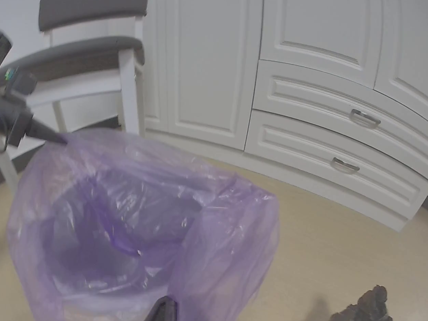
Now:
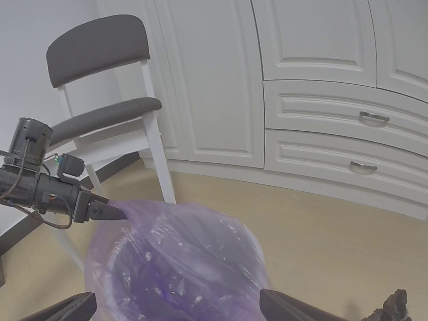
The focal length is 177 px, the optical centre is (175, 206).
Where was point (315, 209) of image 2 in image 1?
[290, 199]
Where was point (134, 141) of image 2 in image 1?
[106, 80]
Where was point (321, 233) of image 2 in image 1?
[294, 222]
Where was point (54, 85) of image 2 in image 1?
[41, 29]
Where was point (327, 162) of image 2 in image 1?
[310, 154]
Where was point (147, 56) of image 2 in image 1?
[144, 13]
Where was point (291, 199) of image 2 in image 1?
[267, 185]
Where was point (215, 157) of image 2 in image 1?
[195, 132]
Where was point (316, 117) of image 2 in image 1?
[306, 106]
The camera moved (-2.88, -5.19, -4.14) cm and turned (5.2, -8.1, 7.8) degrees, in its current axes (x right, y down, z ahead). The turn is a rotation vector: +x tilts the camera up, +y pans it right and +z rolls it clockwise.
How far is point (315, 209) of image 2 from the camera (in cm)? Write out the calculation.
In image 1: (290, 199)
Lens distortion: too large to triangulate
Depth by eye ≈ 57.1 cm
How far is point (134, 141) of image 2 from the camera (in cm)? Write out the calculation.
In image 1: (106, 80)
Lens distortion: too large to triangulate
Depth by eye ≈ 33.9 cm
